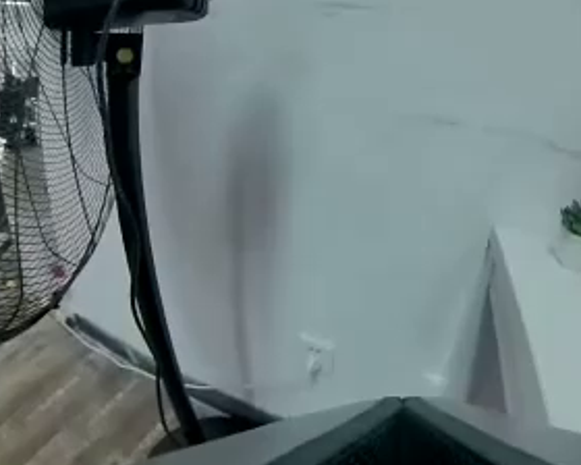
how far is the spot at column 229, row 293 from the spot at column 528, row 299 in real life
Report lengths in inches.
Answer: Close to 23.1in.
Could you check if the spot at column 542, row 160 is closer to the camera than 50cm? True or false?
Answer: True
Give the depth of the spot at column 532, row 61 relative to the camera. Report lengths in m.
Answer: It's 0.307m away.
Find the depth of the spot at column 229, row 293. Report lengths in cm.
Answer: Its depth is about 69.3cm.
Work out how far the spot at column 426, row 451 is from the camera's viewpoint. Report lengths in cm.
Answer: Depth: 7.8cm.
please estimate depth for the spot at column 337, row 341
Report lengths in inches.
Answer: Roughly 23.6in from the viewpoint.
